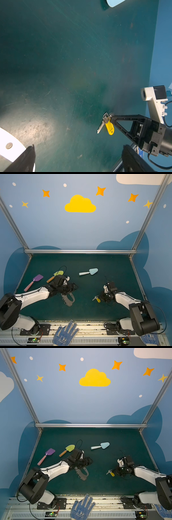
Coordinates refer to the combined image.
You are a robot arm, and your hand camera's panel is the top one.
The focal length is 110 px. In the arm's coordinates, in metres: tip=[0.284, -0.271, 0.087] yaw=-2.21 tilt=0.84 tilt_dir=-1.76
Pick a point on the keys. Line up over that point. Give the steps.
Keys: at (107, 124)
Going straight down, the gripper lands at: (36, 124)
Error right in the picture ≈ 0.185 m
Error up in the picture ≈ -0.059 m
Picture right, in the arm's axes = (cos(yaw), sin(yaw)) = (cos(-2.21), sin(-2.21)) = (-0.597, -0.803)
Picture up, in the arm's axes = (-sin(yaw), cos(yaw)) = (0.803, -0.597)
Move = error right × picture right + error up × picture up = 0.185 × (-0.597, -0.803) + (-0.059) × (0.803, -0.597) = (-0.158, -0.113) m
Target = tip + move = (0.284, -0.271) + (-0.158, -0.113) = (0.126, -0.384) m
Length of the move = √((-0.158)² + (-0.113)²) = 0.194 m
Lined up to begin with (within 0.02 m)? 0.194 ≥ 0.02, so no
